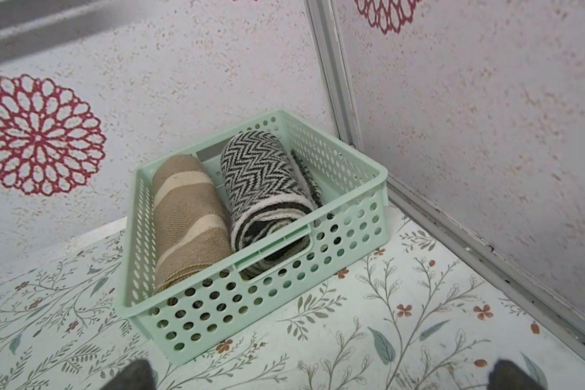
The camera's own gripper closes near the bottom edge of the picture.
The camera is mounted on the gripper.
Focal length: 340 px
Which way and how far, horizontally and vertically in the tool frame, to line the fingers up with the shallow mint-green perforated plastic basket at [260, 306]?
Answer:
6.1cm left and 14.9cm down
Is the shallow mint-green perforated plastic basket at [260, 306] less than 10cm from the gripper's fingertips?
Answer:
nope
